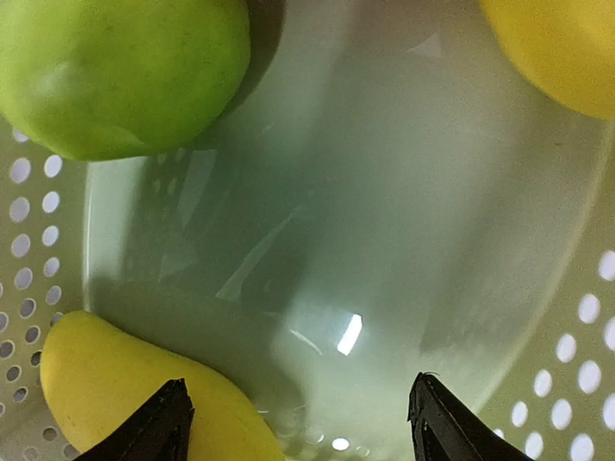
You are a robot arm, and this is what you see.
| the point at (432, 317) depth (millimetres) | 111 |
| the point at (100, 403) distance from viewpoint (millimetres) | 95 |
| estimated depth of the point at (455, 289) (millimetres) | 107 |
| estimated depth of the point at (180, 240) (millimetres) | 125 |
| which farther the point at (523, 169) or the point at (439, 341) | point at (439, 341) |
| range to the point at (153, 345) (millimetres) | 143 |
